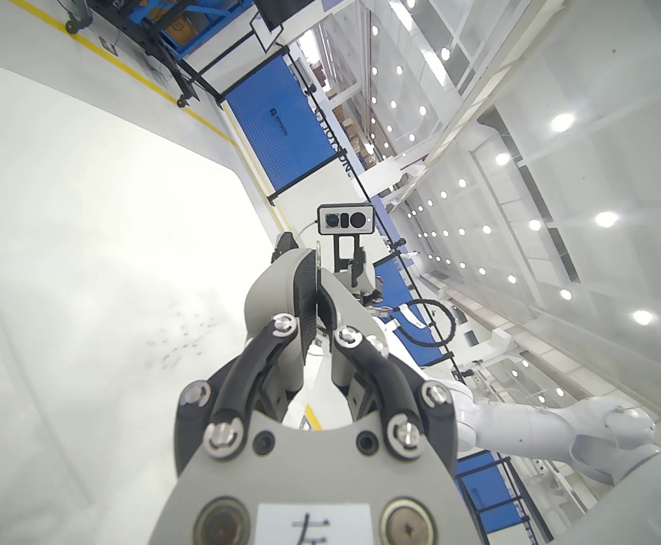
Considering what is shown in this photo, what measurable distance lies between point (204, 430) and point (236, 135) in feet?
12.01

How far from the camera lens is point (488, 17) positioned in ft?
9.67

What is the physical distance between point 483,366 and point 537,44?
19.102ft

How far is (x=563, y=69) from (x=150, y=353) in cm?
472.8

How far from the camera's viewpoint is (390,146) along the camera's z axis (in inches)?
250.41

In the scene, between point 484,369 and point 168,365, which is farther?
point 484,369

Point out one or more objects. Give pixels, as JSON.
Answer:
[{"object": "key", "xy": [317, 260]}]

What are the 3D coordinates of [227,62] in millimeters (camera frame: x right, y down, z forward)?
(-1031, -2315, 2590)

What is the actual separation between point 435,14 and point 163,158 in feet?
17.99

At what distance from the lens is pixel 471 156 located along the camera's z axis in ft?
15.93

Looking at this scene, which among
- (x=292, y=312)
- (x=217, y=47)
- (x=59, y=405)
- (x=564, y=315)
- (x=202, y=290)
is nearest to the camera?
(x=292, y=312)

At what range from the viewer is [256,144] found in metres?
3.07

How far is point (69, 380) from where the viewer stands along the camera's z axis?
177 mm

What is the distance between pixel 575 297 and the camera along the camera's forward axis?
4077mm

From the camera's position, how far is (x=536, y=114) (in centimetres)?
326.9

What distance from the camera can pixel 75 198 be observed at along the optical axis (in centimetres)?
24.1

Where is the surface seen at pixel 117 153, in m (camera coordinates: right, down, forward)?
(-0.278, -0.162, 0.320)

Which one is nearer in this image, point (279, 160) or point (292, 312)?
point (292, 312)
